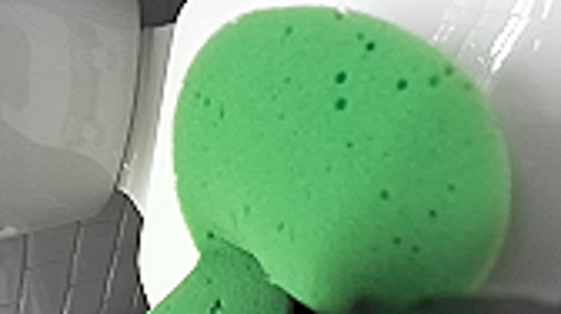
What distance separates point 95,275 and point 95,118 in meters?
0.511

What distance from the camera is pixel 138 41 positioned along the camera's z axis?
13.17 inches

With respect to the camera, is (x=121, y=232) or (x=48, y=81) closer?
(x=48, y=81)

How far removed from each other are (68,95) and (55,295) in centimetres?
55.1

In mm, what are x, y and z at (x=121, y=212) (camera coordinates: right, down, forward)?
(-335, 117, 646)

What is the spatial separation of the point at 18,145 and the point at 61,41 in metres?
0.114

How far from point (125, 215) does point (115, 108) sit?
39.7 centimetres

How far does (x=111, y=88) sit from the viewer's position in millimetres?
330

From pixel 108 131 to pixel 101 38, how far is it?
0.104 meters

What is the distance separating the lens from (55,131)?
0.312m

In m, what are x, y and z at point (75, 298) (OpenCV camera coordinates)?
(-0.455, 0.321, 0.667)

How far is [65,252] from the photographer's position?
1.967 feet

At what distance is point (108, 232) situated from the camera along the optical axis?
0.646 m

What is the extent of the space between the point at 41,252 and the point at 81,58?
0.465 m

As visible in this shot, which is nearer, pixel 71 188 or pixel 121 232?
pixel 71 188

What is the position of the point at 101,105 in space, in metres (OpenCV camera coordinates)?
(-0.195, -0.062, 0.331)

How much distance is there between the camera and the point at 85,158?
0.345m

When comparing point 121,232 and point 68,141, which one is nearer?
point 68,141

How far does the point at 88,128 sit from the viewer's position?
332 mm

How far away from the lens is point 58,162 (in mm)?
328

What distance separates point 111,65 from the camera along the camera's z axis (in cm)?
32.3
